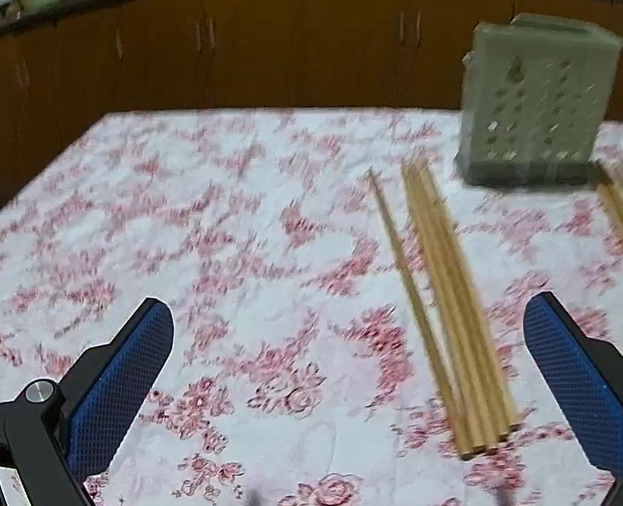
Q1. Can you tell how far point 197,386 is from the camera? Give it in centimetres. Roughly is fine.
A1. Looks like 22 centimetres.

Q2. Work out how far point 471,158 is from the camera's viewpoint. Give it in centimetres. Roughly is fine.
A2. I'd say 34 centimetres.

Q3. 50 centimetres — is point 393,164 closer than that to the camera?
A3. yes

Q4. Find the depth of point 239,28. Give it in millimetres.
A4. It's roughly 1391 millimetres from the lens.

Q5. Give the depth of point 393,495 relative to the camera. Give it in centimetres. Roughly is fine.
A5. It's about 17 centimetres away.

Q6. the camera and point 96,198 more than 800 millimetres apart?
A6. no

